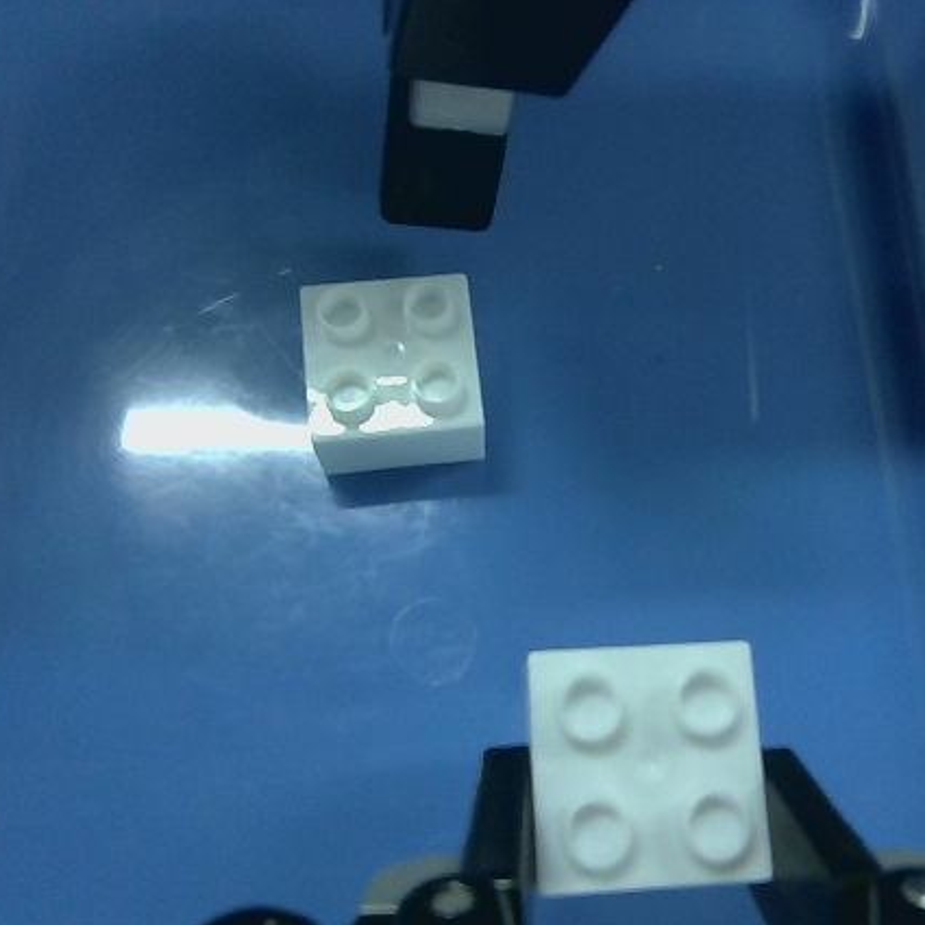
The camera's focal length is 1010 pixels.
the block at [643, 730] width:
3.1 cm
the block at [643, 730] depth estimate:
13.8 cm
